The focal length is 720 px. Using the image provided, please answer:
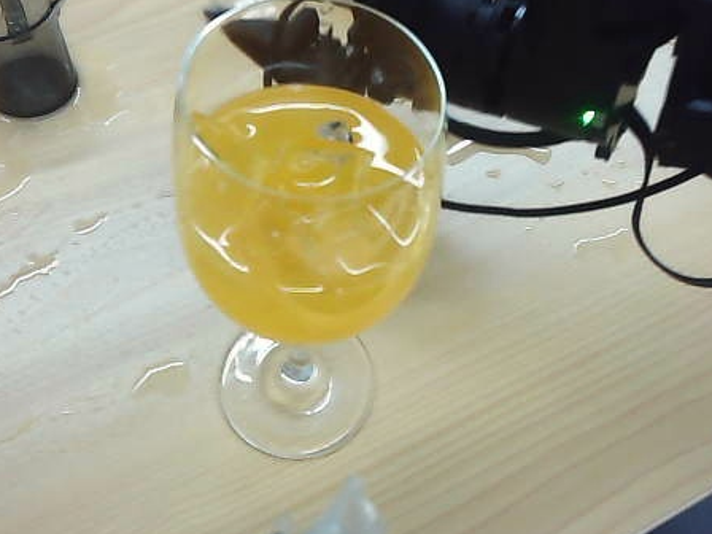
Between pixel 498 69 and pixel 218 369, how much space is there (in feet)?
0.609

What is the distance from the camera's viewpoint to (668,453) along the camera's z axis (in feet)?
1.121

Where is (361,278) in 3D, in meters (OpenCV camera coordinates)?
(0.001, 0.003, 0.188)

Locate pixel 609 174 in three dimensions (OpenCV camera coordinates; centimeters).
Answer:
(14.8, -5.4, 42.2)

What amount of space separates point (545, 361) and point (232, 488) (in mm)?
163

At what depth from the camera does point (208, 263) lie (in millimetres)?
196

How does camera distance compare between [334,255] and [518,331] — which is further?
[518,331]

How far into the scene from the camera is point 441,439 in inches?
13.23

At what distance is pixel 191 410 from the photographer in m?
0.333

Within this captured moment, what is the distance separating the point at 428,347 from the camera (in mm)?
359

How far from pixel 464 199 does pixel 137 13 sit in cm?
23.5

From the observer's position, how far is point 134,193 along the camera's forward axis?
0.389 meters

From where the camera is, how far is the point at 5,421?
324 millimetres

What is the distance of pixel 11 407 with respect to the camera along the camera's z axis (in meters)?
0.327

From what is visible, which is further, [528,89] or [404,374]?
[404,374]

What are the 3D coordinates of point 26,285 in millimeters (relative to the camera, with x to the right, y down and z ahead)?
(-162, 9, 357)

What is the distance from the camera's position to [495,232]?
0.395 m

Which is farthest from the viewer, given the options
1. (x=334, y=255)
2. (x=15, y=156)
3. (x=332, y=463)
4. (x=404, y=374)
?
(x=15, y=156)

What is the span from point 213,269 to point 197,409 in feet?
0.512

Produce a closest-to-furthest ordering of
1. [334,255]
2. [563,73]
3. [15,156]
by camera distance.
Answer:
[334,255] → [563,73] → [15,156]

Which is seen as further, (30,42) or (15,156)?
(15,156)

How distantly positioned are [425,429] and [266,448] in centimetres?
7.4

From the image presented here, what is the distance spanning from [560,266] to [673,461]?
0.112m
